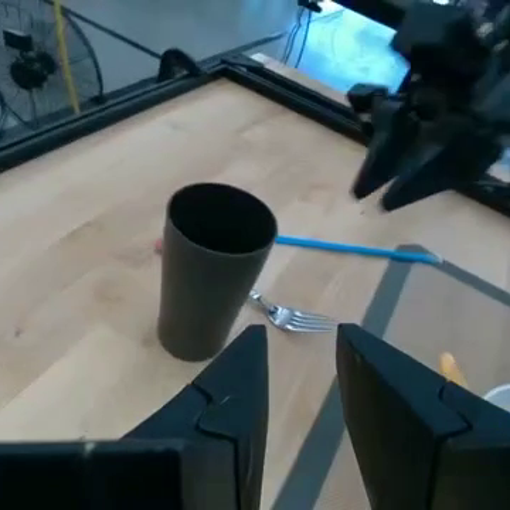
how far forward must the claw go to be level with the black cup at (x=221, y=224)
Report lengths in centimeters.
23.7
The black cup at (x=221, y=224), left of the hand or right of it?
left
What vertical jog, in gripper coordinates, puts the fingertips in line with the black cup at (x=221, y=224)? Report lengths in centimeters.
3.8 down
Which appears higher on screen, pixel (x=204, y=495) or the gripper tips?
the gripper tips
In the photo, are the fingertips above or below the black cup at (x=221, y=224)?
below
